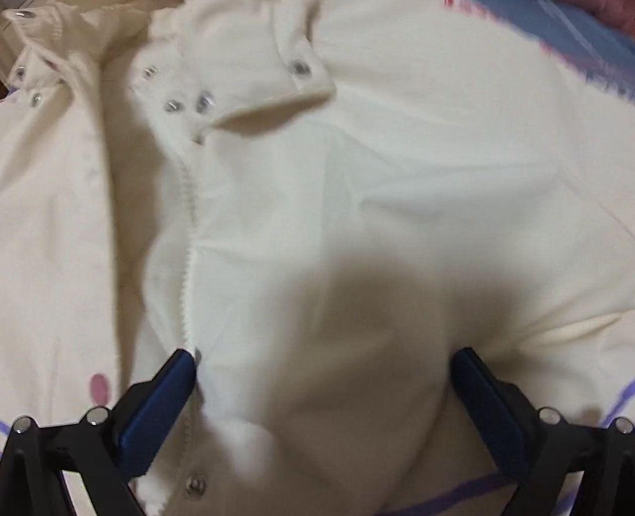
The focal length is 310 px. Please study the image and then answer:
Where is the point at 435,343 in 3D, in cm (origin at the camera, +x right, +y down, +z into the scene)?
(4.0, 2.9, 9.8)

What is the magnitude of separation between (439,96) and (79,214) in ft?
0.60

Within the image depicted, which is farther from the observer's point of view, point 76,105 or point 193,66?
point 76,105

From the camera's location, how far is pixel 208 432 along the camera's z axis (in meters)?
0.09

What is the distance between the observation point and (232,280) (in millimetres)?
108

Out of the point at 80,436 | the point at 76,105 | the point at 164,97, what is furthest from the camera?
the point at 76,105

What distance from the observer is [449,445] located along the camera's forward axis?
0.09 m

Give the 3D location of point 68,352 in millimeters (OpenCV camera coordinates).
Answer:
(-118, 44, 107)

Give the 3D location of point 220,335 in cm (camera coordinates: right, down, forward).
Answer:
(-3.4, 2.7, 10.2)

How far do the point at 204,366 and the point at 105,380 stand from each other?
0.166ft

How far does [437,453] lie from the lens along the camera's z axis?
8.6cm

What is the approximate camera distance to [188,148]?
12.8 centimetres

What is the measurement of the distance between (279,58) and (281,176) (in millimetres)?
68

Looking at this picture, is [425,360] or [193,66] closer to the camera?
[425,360]

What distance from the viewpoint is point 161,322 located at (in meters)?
0.12

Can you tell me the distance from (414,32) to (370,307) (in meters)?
0.14

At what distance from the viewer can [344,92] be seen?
0.12m

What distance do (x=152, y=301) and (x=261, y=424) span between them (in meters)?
0.07

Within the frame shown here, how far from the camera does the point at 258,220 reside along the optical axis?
0.11 m

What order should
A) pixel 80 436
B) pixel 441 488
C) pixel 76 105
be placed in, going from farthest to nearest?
pixel 76 105 > pixel 441 488 > pixel 80 436

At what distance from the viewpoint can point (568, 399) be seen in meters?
0.07

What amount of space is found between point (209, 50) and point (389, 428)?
181 millimetres
